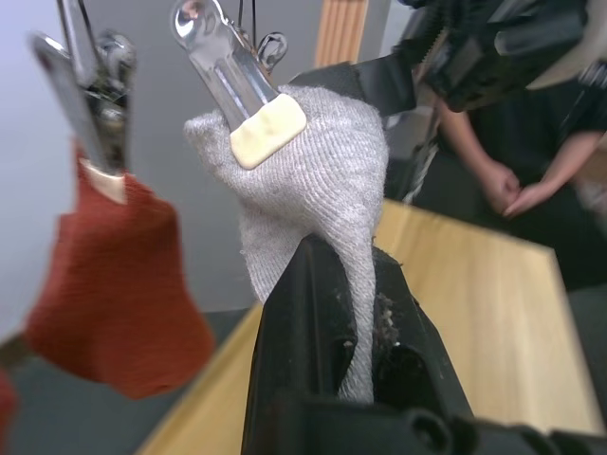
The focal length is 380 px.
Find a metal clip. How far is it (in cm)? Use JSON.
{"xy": [222, 56], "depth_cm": 10.5}
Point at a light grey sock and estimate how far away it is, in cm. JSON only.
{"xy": [319, 187], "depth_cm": 8.2}
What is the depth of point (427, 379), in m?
0.059
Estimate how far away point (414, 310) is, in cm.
6.8
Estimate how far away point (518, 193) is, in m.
0.860
